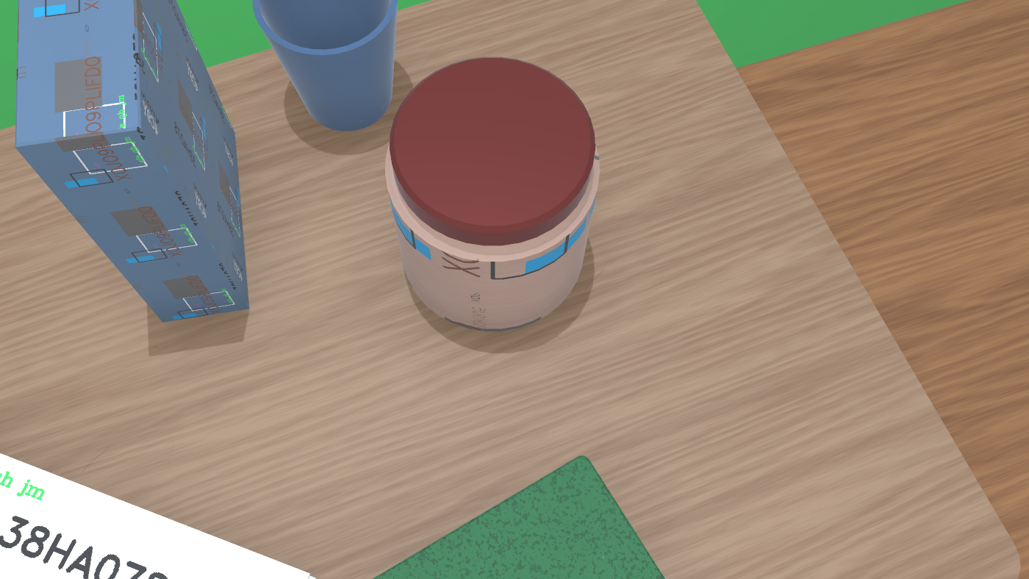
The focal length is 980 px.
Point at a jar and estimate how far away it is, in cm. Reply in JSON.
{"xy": [492, 191], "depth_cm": 37.4}
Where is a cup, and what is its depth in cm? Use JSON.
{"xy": [340, 73], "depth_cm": 44.6}
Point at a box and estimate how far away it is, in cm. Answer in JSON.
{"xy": [135, 146], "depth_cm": 32.8}
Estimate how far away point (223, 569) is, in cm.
40.0
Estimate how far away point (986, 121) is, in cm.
51.5
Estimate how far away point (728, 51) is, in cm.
119.4
